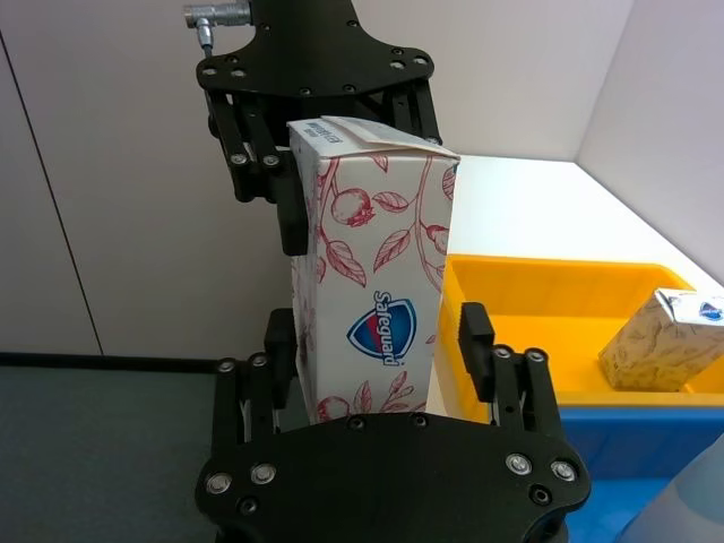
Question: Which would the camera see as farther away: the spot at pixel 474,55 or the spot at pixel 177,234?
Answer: The spot at pixel 177,234

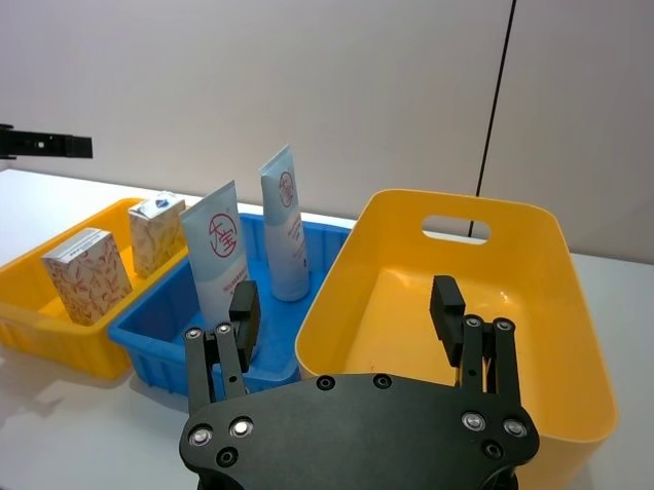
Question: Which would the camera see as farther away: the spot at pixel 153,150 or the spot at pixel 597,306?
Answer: The spot at pixel 153,150

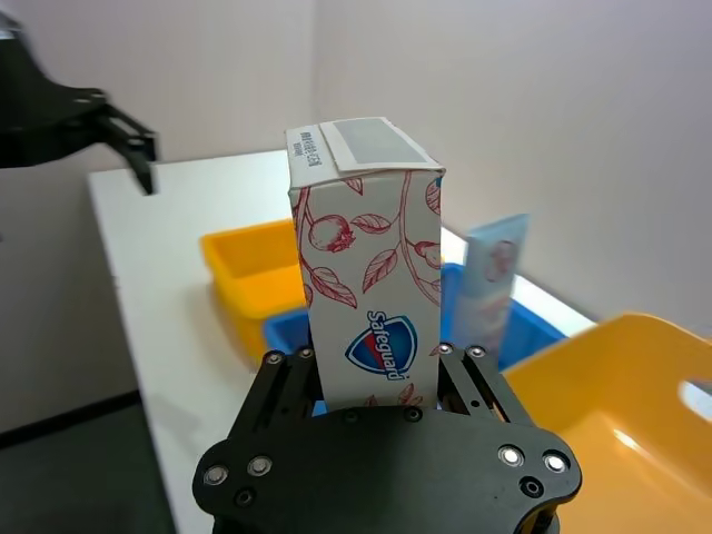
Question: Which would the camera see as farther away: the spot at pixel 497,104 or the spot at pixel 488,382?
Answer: The spot at pixel 497,104

